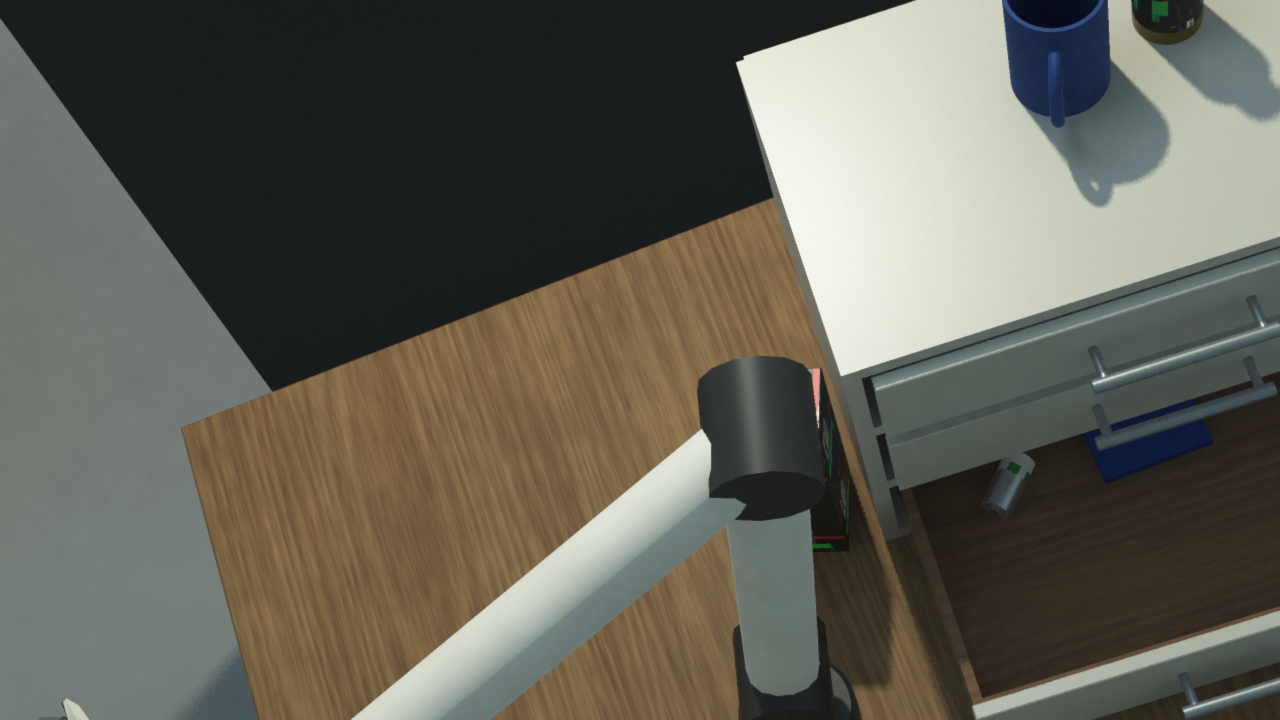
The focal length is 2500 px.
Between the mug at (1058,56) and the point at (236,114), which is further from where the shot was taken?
As for the point at (236,114) and the mug at (1058,56), the farther away is the point at (236,114).

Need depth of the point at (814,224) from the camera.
The camera is separated from the point at (814,224) by 1.83 metres.

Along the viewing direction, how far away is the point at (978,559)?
The z-distance from the camera to the point at (978,559) is 2.00 metres.

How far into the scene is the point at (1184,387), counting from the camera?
Looking through the camera, the point at (1184,387) is about 1.90 metres away.

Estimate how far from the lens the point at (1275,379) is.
Relative to the camera, the point at (1275,379) sits at a depth of 2.02 metres.

